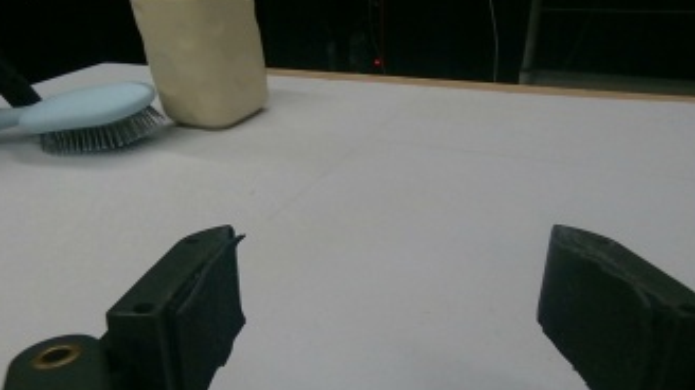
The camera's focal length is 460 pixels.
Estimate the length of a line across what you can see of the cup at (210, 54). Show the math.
Real size ~ 9.7 cm
Edge pixels: (148, 65), (261, 46)
Size in the image = sqrt((261 - 148)**2 + (65 - 46)**2) = 115 px
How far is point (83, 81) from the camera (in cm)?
59.7
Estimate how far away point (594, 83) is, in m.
1.49
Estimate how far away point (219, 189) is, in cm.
30.9
